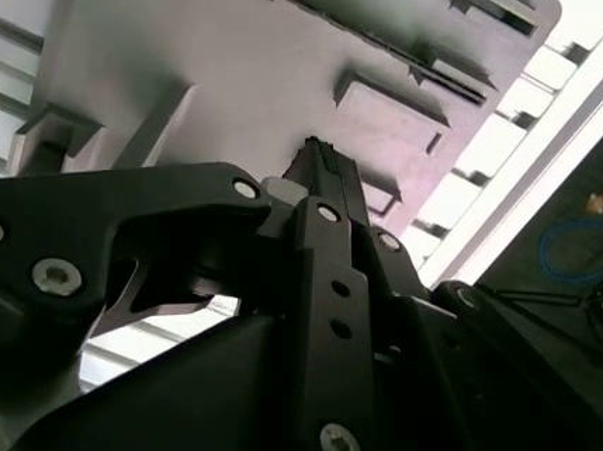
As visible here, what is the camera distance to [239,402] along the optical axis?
7.5 cm

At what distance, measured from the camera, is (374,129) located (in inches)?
11.42

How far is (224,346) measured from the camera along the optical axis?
82 mm

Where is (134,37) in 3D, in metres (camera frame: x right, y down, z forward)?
(-0.082, -0.092, 0.267)

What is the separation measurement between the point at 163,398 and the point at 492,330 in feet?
0.241

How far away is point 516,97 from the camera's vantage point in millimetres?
287

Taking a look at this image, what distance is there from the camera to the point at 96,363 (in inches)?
15.84

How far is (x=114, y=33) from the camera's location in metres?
0.266

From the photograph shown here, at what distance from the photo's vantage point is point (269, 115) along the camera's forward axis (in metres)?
0.287

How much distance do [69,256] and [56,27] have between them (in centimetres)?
23.0

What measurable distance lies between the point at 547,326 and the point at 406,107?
1.057m

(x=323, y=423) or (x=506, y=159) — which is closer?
(x=323, y=423)

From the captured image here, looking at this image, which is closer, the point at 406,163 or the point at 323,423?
the point at 323,423

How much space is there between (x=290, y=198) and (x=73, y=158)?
16.7cm

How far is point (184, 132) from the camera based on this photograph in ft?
0.962

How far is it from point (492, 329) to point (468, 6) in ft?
0.555

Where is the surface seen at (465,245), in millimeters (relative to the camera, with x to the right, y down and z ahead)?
(99, 12, 341)

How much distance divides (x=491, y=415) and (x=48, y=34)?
27.0cm

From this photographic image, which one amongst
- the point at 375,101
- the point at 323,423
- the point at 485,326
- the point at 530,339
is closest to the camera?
the point at 323,423

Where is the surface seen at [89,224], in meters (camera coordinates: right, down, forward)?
(-0.033, 0.000, 0.086)

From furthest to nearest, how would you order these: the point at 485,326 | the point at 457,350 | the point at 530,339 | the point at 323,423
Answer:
the point at 530,339
the point at 485,326
the point at 457,350
the point at 323,423

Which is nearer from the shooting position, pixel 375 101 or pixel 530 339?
pixel 375 101

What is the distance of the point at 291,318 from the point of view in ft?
0.298
